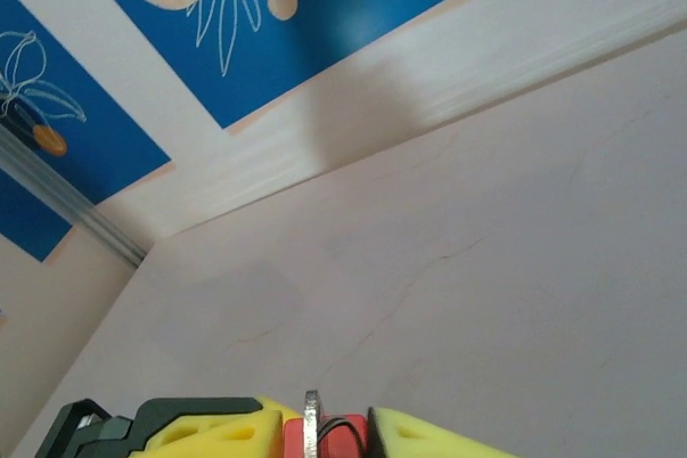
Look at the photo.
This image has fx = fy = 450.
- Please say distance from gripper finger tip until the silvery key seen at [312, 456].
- 0.8 cm
